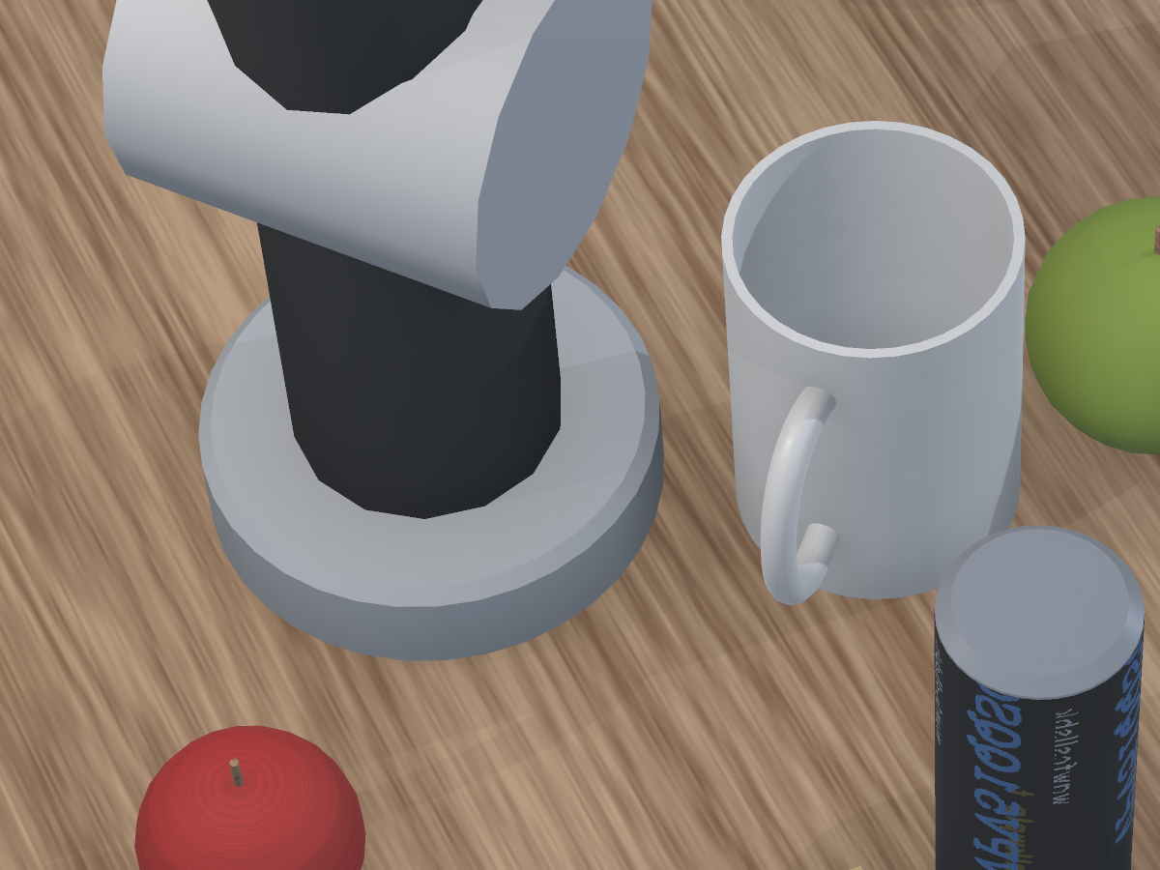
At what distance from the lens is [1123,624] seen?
1.278m

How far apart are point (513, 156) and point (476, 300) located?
1.73 inches

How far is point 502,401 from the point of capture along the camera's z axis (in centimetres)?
140.4

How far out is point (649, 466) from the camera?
144.3 cm

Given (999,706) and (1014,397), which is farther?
(1014,397)

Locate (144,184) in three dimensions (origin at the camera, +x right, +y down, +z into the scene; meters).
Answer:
(-0.134, -0.077, 1.557)

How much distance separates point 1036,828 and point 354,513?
230 millimetres

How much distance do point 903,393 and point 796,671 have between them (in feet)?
0.343

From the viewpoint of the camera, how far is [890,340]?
1.482 metres

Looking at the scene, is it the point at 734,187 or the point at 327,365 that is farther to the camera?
the point at 734,187

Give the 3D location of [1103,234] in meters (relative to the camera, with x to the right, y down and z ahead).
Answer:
(0.149, -0.057, 1.440)

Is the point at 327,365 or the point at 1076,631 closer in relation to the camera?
the point at 1076,631

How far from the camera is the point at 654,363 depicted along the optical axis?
4.935ft

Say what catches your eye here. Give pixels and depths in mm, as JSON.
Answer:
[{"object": "can", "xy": [1036, 704], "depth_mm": 1273}]

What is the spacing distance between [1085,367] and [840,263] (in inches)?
3.02

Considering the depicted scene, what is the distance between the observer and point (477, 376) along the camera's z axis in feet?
4.552

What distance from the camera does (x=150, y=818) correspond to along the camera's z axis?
1.363 metres

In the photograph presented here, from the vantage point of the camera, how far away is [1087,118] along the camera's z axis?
1550mm
